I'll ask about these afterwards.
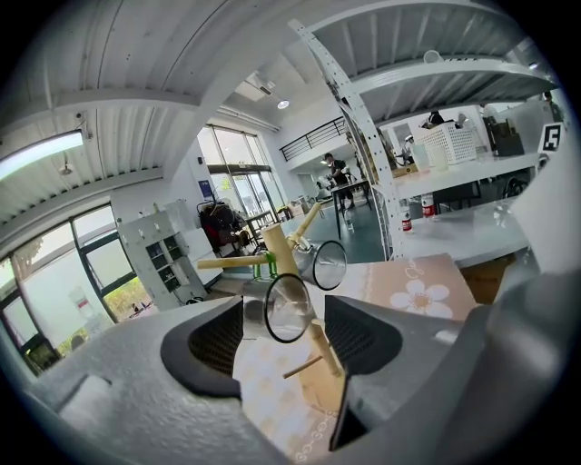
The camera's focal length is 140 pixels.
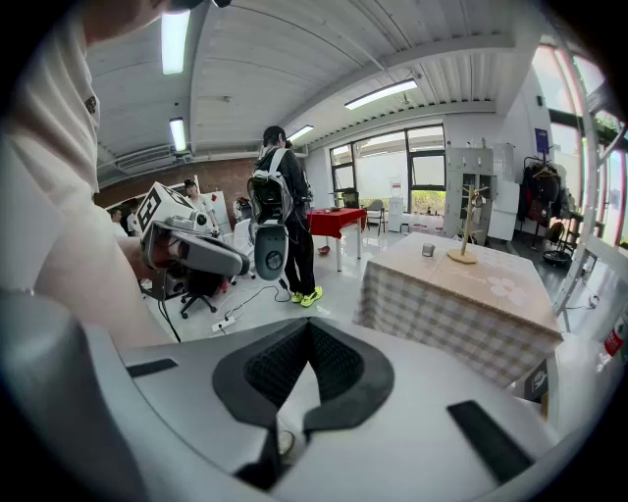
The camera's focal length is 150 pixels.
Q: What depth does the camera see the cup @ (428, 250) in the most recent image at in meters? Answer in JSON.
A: {"estimate_m": 0.62}
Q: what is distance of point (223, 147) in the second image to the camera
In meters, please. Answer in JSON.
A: {"estimate_m": 3.52}
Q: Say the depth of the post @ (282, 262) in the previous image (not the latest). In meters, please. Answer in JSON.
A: {"estimate_m": 0.13}
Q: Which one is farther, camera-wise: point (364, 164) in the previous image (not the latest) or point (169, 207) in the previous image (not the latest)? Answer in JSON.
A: {"estimate": "point (169, 207) in the previous image (not the latest)"}
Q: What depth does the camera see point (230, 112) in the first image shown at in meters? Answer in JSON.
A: {"estimate_m": 3.68}
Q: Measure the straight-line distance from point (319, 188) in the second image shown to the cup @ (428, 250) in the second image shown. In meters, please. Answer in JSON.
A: {"estimate_m": 5.19}
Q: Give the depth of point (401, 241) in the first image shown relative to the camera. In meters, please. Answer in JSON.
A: {"estimate_m": 0.46}
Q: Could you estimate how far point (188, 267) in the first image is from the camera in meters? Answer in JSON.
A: {"estimate_m": 2.16}
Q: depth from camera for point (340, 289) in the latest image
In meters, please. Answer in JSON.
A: {"estimate_m": 1.68}
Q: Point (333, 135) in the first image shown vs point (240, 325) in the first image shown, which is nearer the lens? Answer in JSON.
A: {"estimate": "point (240, 325) in the first image shown"}
